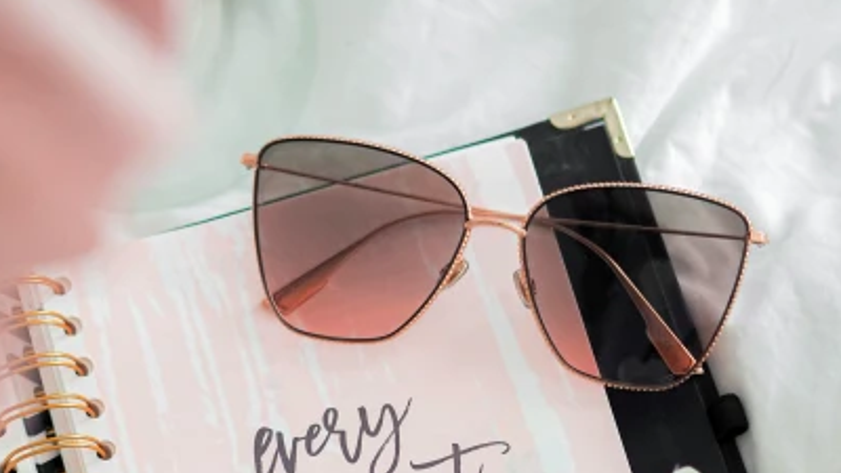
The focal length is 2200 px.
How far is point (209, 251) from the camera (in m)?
0.643
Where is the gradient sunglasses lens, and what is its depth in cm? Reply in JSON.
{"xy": [633, 278], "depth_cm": 63.4}
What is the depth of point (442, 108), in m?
0.699
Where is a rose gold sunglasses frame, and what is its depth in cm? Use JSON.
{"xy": [524, 274], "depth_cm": 62.6}
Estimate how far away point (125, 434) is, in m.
0.623
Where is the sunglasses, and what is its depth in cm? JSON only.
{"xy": [568, 268], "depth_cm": 62.8}
